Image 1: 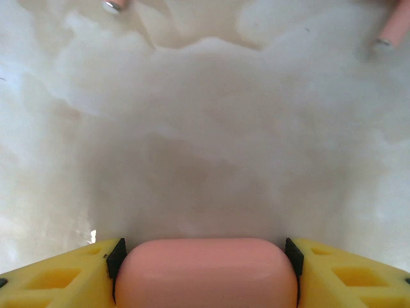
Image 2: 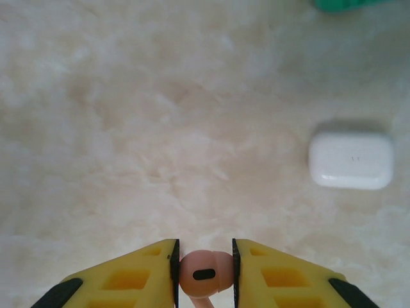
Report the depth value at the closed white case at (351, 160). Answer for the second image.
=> ~189 millimeters
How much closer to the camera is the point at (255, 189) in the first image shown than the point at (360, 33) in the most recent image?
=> 126 millimeters
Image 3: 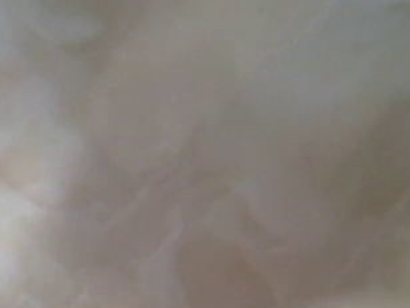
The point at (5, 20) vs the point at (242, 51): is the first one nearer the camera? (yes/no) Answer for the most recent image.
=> no
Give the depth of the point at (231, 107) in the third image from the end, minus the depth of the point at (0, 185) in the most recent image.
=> -63 millimeters
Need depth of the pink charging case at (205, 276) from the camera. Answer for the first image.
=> ~72 millimeters
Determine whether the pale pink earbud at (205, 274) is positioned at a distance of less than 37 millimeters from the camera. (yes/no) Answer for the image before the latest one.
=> no
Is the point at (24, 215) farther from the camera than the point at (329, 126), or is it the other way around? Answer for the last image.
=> the point at (24, 215)
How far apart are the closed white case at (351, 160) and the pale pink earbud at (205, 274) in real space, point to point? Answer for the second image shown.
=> ~157 millimeters
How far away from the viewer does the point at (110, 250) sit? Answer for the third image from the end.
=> ~80 millimeters
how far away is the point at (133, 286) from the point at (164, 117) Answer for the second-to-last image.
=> ~205 millimeters
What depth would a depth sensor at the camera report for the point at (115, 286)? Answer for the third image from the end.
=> ~79 millimeters
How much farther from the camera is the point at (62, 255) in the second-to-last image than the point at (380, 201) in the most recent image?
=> 173 millimeters
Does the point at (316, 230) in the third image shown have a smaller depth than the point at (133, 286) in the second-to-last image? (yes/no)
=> no
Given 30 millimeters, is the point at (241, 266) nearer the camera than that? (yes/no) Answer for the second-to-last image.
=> no
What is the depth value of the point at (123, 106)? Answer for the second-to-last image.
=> ~276 millimeters
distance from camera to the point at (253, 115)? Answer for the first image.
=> ~85 millimeters
